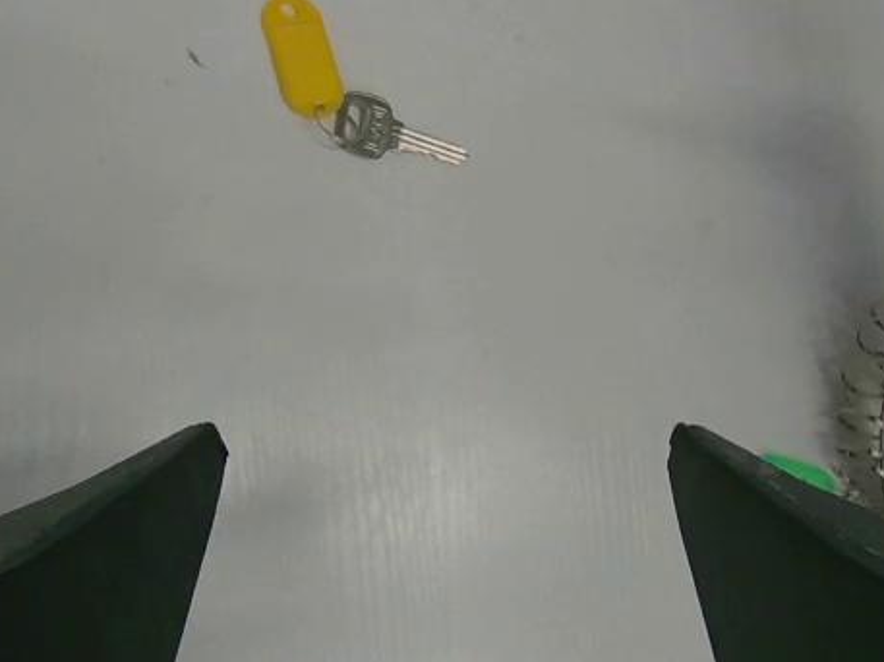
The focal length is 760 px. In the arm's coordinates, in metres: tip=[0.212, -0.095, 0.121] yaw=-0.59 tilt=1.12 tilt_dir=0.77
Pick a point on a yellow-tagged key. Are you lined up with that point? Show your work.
Yellow-tagged key: at (294, 28)
Where the gripper would land if lowered vertically: (306, 462)
Gap right in the picture ~ -0.012 m
Gap up in the picture ~ 0.156 m
Picture right, in the arm's axes = (cos(yaw), sin(yaw)) = (cos(-0.59), sin(-0.59)) = (0.831, -0.556)
Picture up, in the arm's axes = (-sin(yaw), cos(yaw)) = (0.556, 0.831)
Move = gap right * picture right + gap up * picture up = -0.012 * (0.831, -0.556) + 0.156 * (0.556, 0.831) = (0.077, 0.136) m
New position = tip + move = (0.212, -0.095) + (0.077, 0.136) = (0.289, 0.041) m
Distance to move = sqrt(0.077**2 + 0.136**2) = 0.156 m
Lined up (within 0.02 m)? 0.156 >= 0.02, so no
